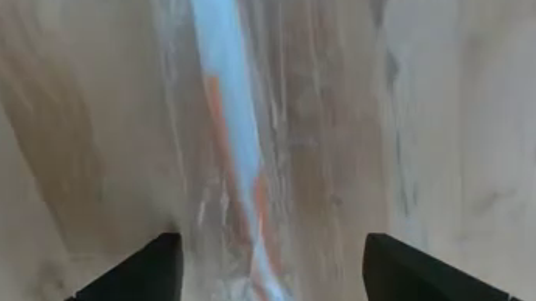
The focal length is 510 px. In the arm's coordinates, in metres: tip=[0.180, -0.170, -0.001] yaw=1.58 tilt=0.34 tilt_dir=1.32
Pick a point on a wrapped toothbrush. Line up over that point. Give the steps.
Wrapped toothbrush: pixel (222, 112)
Spot straight below the gripper: (254, 229)
Offset right in the image: about -0.008 m
Offset up in the image: about 0.031 m
Image right, in the arm's axes = (cos(yaw), sin(yaw)) = (cos(1.58), sin(1.58)) = (-0.009, 1.000)
Image up, in the arm's axes = (-sin(yaw), cos(yaw)) = (-1.000, -0.009)
Move = offset right * image right + offset up * image up = -0.008 * (-0.009, 1.000) + 0.031 * (-1.000, -0.009) = (-0.031, -0.008) m
Goal = tip + move = (0.180, -0.170) + (-0.031, -0.008) = (0.149, -0.178) m
Length of the move = sqrt((-0.031)^2 + (-0.008)^2) = 0.032 m
Already lined up (within 0.02 m)? 0.032 >= 0.02, so no
